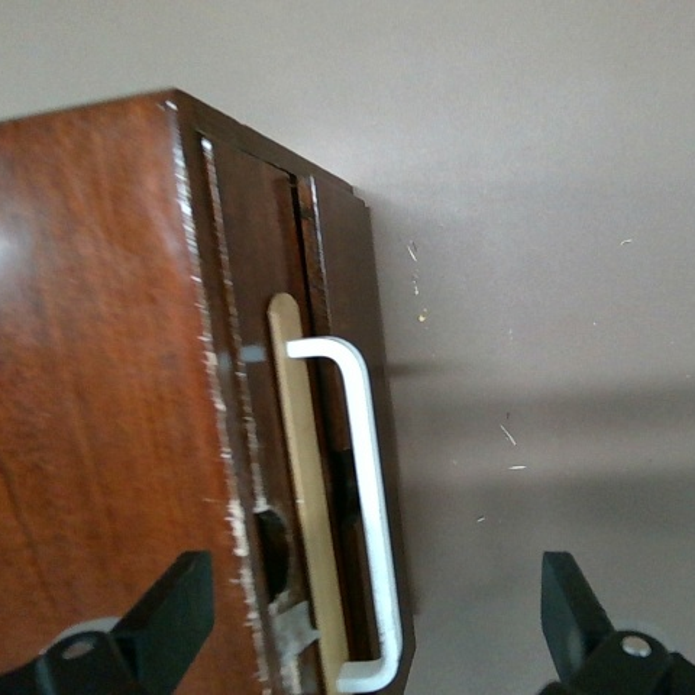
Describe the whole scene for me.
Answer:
A worn, reddish-brown wooden cabinet stands on the left, with a white handle mounted on a pale wooden strip on its front. Behind it is a plain grey wall with a few small chips and marks. Two dark gripper fingers show at the bottom corners of the view.
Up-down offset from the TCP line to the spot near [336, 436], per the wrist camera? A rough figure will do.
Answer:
up: 16 millimetres
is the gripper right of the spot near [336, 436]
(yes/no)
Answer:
yes
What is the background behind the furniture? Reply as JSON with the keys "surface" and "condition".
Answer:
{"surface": "plain grey wall", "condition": "scuffed and chipped in places"}
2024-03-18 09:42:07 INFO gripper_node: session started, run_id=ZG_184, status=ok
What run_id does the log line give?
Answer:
ZG_184
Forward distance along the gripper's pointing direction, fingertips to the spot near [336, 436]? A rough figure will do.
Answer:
approx. 96 millimetres
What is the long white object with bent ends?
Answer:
A handle
